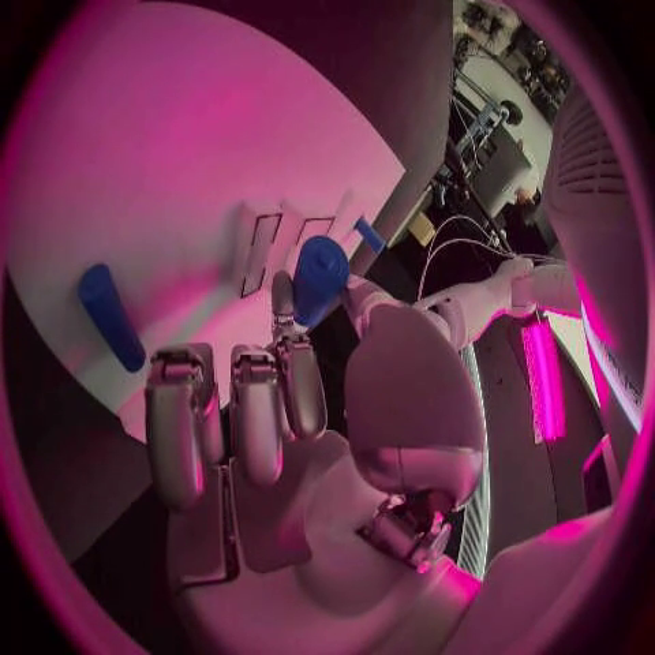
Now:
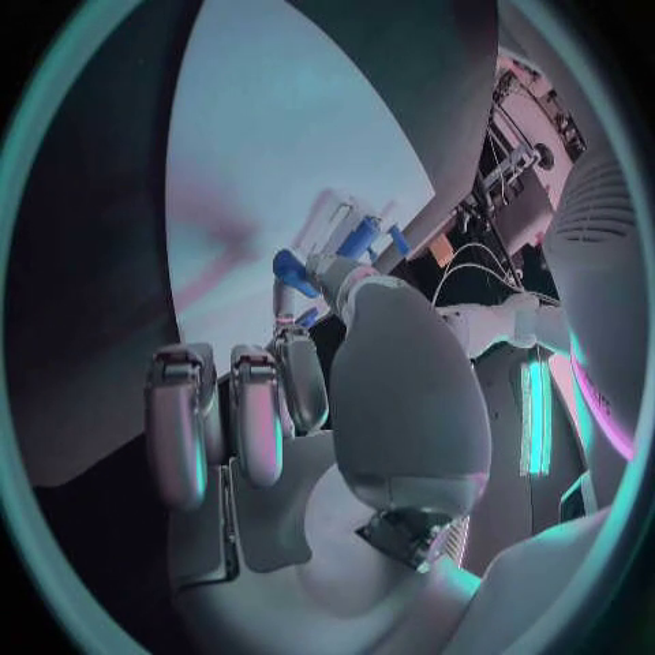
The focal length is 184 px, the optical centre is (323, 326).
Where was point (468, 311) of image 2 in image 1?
[459, 294]
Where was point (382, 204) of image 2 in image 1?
[338, 198]
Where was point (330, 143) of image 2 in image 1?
[215, 142]
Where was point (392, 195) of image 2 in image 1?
[347, 185]
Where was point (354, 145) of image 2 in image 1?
[259, 131]
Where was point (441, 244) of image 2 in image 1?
[420, 223]
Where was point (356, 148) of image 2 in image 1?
[265, 133]
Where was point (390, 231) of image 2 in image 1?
[357, 227]
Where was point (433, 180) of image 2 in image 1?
[401, 158]
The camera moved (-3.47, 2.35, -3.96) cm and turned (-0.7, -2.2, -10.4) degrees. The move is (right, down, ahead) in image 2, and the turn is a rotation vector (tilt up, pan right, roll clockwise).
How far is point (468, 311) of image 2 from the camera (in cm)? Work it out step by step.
Same point in image 1: (459, 294)
Lens distortion: too large to triangulate
Depth ≈ 35.1 cm
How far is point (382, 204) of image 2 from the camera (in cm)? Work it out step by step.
Same point in image 1: (338, 198)
Lens distortion: too large to triangulate
Depth ≈ 19.4 cm
